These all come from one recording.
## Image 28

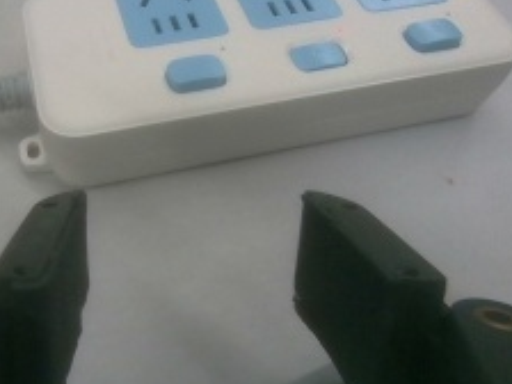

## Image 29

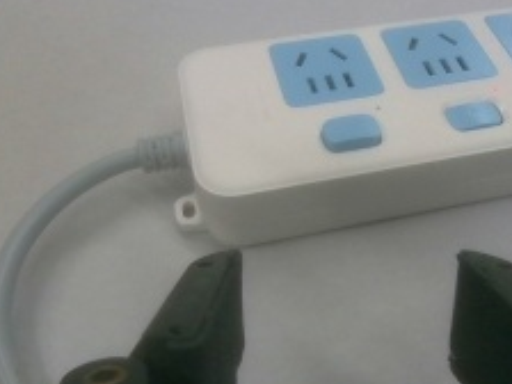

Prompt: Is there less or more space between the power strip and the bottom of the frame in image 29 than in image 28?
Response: Less.

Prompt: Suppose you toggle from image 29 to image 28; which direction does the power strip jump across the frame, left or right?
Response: Left.

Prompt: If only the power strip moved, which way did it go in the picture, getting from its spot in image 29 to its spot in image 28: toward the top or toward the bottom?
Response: Toward the top.

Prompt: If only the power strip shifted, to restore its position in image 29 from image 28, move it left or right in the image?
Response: Right.

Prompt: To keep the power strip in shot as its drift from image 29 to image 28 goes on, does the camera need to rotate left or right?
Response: Left.

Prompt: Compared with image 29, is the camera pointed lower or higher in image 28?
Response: Lower.

